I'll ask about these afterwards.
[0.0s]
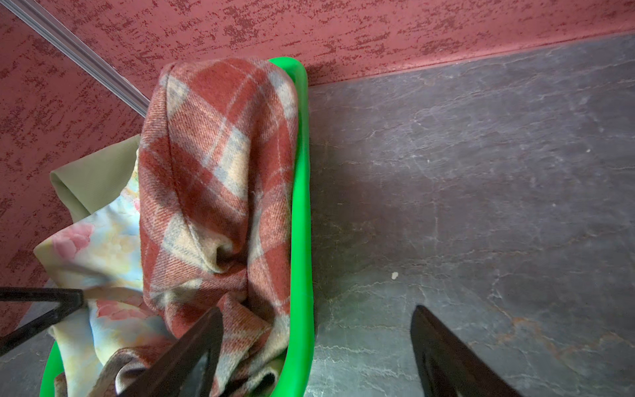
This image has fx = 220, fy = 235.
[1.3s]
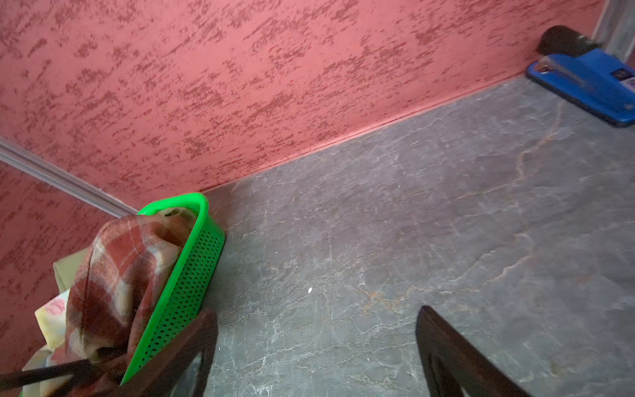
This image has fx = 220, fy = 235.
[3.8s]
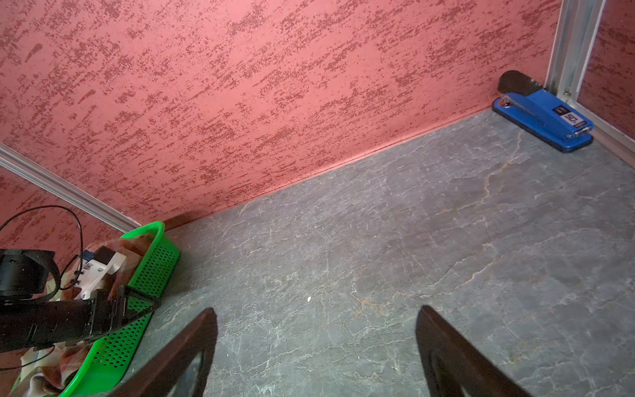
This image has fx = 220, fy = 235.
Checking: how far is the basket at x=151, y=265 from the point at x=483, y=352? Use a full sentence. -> The real-world distance between the basket at x=151, y=265 and the point at x=483, y=352 is approximately 26.7 inches.
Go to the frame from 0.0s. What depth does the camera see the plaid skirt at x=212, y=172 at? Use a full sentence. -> The plaid skirt at x=212, y=172 appears at a camera distance of 7.5 inches.
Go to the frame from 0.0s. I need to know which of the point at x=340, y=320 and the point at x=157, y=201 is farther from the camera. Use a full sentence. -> Of the point at x=340, y=320 and the point at x=157, y=201, the one with the larger depth is the point at x=340, y=320.
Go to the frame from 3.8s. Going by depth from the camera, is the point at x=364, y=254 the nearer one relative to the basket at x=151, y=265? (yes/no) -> Yes.
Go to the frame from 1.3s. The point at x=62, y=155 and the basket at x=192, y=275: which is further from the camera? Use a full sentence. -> Of the point at x=62, y=155 and the basket at x=192, y=275, the camera is farther from the point at x=62, y=155.
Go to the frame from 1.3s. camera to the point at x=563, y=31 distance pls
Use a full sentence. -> The distance between the lens and the point at x=563, y=31 is 11.9 inches.
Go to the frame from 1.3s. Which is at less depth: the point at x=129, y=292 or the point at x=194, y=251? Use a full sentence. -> Weighing the point at x=129, y=292 against the point at x=194, y=251 for camera distance, the nearer is the point at x=129, y=292.
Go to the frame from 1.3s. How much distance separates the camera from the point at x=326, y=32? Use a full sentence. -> From the lens, the point at x=326, y=32 is about 13.8 inches away.
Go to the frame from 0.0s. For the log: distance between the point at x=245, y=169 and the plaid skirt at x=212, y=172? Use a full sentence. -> The segment joining the point at x=245, y=169 and the plaid skirt at x=212, y=172 has a length of 1.1 inches.
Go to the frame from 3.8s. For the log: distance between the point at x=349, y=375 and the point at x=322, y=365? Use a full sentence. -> The straight-line distance between the point at x=349, y=375 and the point at x=322, y=365 is 1.6 inches.
